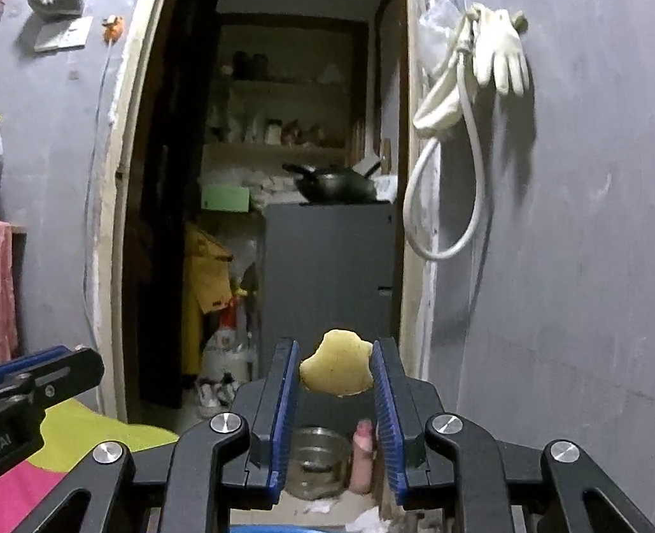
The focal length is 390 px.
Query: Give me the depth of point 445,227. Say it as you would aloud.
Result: Eighty-four centimetres.
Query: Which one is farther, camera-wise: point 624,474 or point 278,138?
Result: Point 278,138.
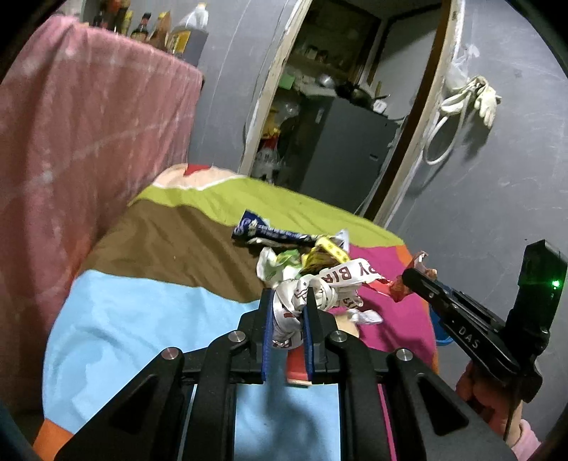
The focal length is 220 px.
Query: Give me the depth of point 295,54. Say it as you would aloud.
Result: One hundred forty-two centimetres.
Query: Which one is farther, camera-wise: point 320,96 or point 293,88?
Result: Point 293,88.
